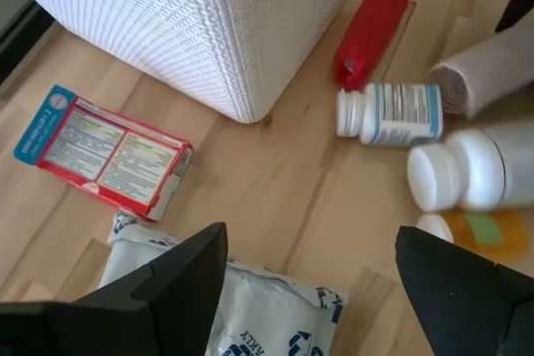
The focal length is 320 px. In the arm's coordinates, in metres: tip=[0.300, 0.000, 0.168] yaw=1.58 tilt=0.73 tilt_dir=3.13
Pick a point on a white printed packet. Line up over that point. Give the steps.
White printed packet: pixel (259, 307)
Where the gripper would land: (295, 276)
Gap right in the picture ≈ -0.025 m
Gap up in the picture ≈ -0.021 m
Picture right, in the arm's axes = (cos(yaw), sin(yaw)) = (cos(1.58), sin(1.58)) = (-0.009, 1.000)
Picture up, in the arm's axes = (-sin(yaw), cos(yaw)) = (-1.000, -0.009)
Move = gap right × picture right + gap up × picture up = -0.025 × (-0.009, 1.000) + (-0.021) × (-1.000, -0.009) = (0.021, -0.025) m
New position = tip + move = (0.300, 0.000) + (0.021, -0.025) = (0.321, -0.025) m
Length of the move = √(0.021² + (-0.025)²) = 0.033 m
Already lined up (within 0.02 m)? 0.033 ≥ 0.02, so no
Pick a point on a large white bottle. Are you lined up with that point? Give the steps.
Large white bottle: pixel (517, 169)
Where the gripper would land: (295, 276)
Gap right in the picture ≈ 0.172 m
Gap up in the picture ≈ 0.075 m
Picture right, in the arm's axes = (cos(yaw), sin(yaw)) = (cos(1.58), sin(1.58)) = (-0.009, 1.000)
Picture up, in the arm's axes = (-sin(yaw), cos(yaw)) = (-1.000, -0.009)
Move = gap right × picture right + gap up × picture up = 0.172 × (-0.009, 1.000) + 0.075 × (-1.000, -0.009) = (-0.077, 0.171) m
New position = tip + move = (0.300, 0.000) + (-0.077, 0.171) = (0.223, 0.171) m
Length of the move = √((-0.077)² + 0.171²) = 0.188 m
Lined up (within 0.02 m)? 0.188 ≥ 0.02, so no
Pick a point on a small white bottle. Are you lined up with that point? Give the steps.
Small white bottle: pixel (389, 112)
Where the gripper would land: (295, 276)
Gap right in the picture ≈ 0.084 m
Gap up in the picture ≈ 0.135 m
Picture right, in the arm's axes = (cos(yaw), sin(yaw)) = (cos(1.58), sin(1.58)) = (-0.009, 1.000)
Picture up, in the arm's axes = (-sin(yaw), cos(yaw)) = (-1.000, -0.009)
Move = gap right × picture right + gap up × picture up = 0.084 × (-0.009, 1.000) + 0.135 × (-1.000, -0.009) = (-0.136, 0.083) m
New position = tip + move = (0.300, 0.000) + (-0.136, 0.083) = (0.164, 0.083) m
Length of the move = √((-0.136)² + 0.083²) = 0.159 m
Lined up (within 0.02 m)? 0.159 ≥ 0.02, so no
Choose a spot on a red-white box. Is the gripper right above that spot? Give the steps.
Red-white box: pixel (102, 148)
Where the gripper would land: (295, 276)
Gap right in the picture ≈ -0.173 m
Gap up in the picture ≈ 0.115 m
Picture right, in the arm's axes = (cos(yaw), sin(yaw)) = (cos(1.58), sin(1.58)) = (-0.009, 1.000)
Picture up, in the arm's axes = (-sin(yaw), cos(yaw)) = (-1.000, -0.009)
Move = gap right × picture right + gap up × picture up = -0.173 × (-0.009, 1.000) + 0.115 × (-1.000, -0.009) = (-0.113, -0.174) m
New position = tip + move = (0.300, 0.000) + (-0.113, -0.174) = (0.187, -0.174) m
Length of the move = √((-0.113)² + (-0.174)²) = 0.207 m
Lined up (within 0.02 m)? 0.207 ≥ 0.02, so no
